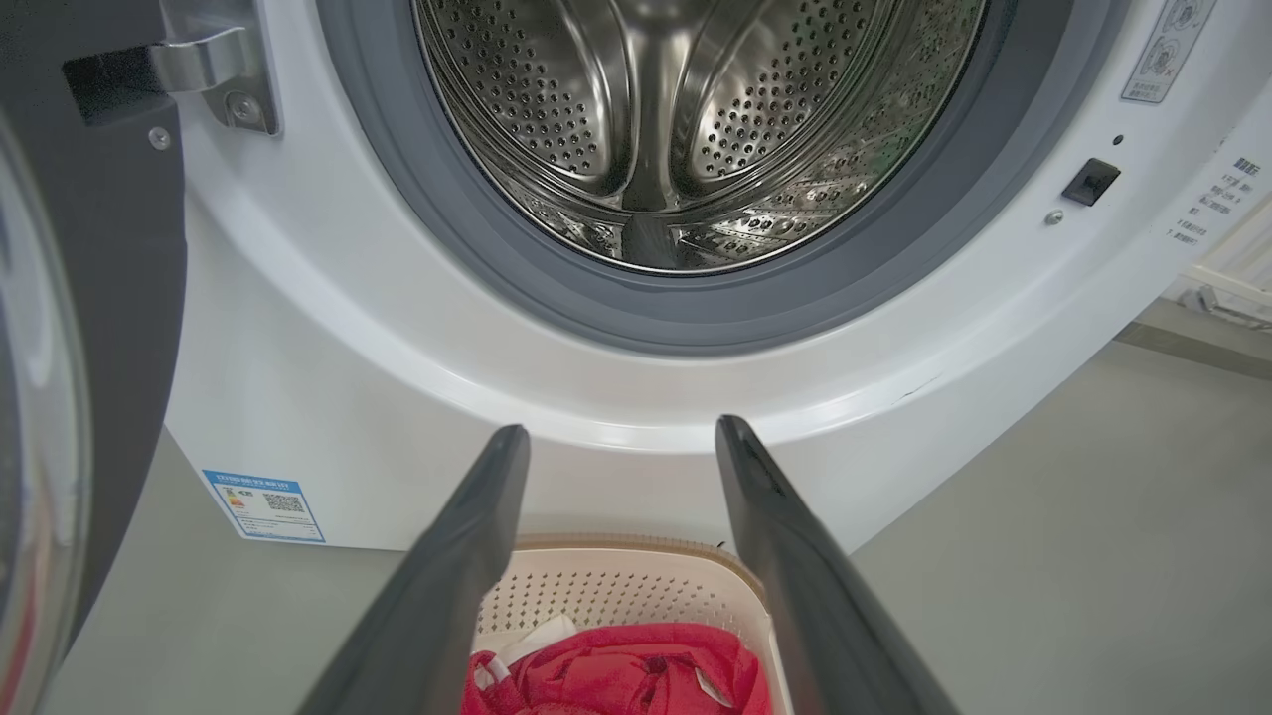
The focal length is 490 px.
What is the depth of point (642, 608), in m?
0.401
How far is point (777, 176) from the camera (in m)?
0.539
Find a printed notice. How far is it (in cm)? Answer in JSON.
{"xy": [266, 504], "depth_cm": 36.7}
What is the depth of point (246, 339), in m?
0.249
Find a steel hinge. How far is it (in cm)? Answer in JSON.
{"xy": [210, 61], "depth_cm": 16.1}
